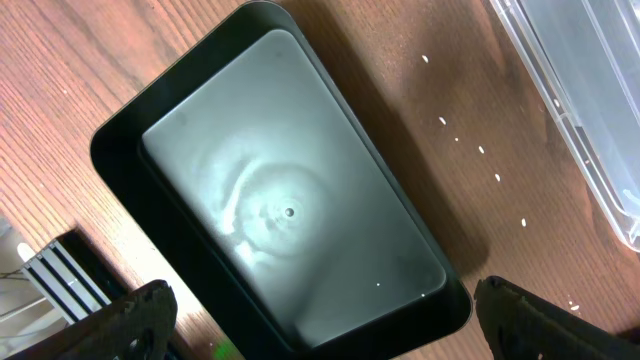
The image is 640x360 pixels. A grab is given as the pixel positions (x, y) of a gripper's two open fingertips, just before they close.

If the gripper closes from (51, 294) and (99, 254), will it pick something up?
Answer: Yes

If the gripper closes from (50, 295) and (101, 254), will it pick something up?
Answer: Yes

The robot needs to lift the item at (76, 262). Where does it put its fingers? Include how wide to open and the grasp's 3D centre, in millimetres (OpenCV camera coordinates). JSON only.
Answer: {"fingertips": [[32, 251], [100, 307]], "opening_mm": 86, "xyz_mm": [-257, 100, 323]}

